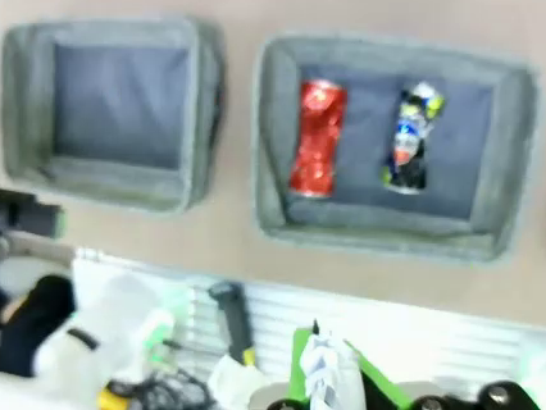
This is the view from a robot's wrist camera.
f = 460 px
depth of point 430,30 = 47.7 centimeters.
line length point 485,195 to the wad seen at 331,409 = 46.5 centimeters.
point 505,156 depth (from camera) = 48.2 centimeters.
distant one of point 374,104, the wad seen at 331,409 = Point 374,104.
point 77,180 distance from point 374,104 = 40.8 centimeters.
